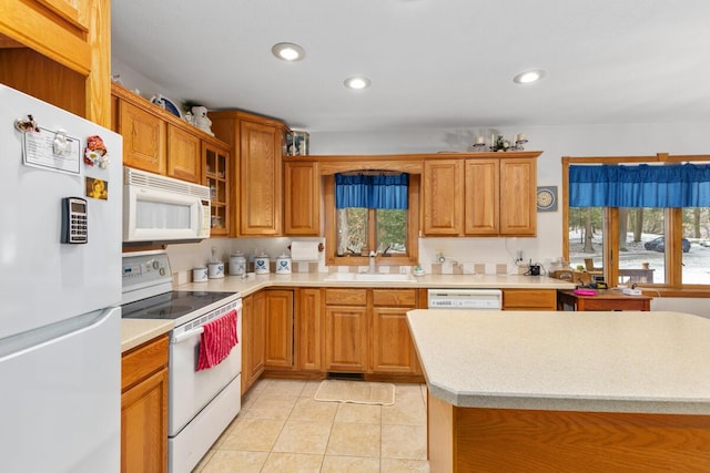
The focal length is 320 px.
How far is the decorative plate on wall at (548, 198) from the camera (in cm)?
335.7
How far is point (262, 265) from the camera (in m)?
3.271
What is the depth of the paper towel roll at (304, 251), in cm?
339.1
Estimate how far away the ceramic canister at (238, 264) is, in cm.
313.9
